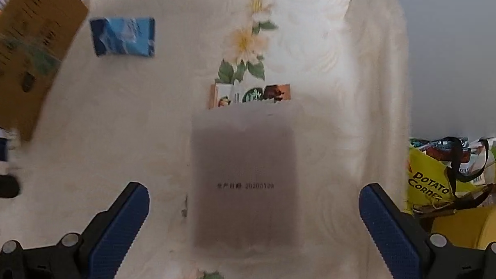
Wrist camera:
What's the grasp width for the grey translucent pouch?
Answer: I'd put it at 6 centimetres.
please estimate depth for the yellow potato-chip bag
Answer: It's 59 centimetres away.
How far from the yellow potato-chip bag at pixel (433, 188) is the grey translucent pouch at pixel (243, 179)?
Answer: Approximately 74 centimetres.
